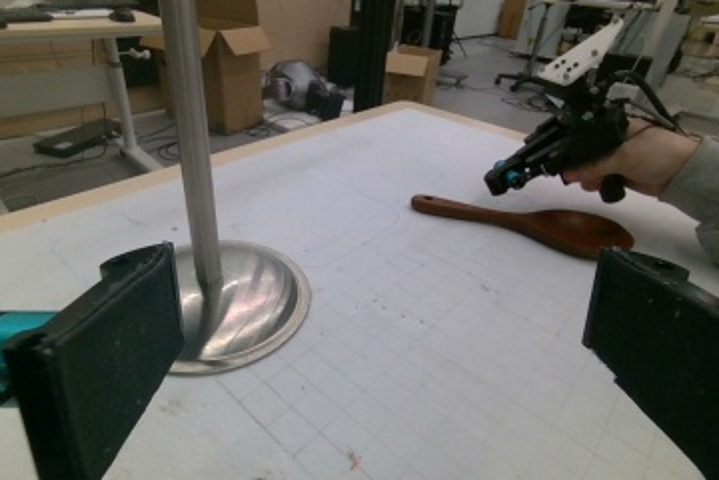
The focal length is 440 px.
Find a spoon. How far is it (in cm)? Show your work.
Position in the image: (576, 233)
Endpoints: (412, 200), (631, 244)
Apparent span = sqrt((631 - 412)^2 + (244 - 200)^2) = 223 px
Physical span: about 22.0 cm
Depth = focal length * physical span / apparent span = 440 * 22.0 / 223 = 43.4 cm
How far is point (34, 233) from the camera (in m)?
0.389
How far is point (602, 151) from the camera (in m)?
0.410
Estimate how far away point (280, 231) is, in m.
0.415
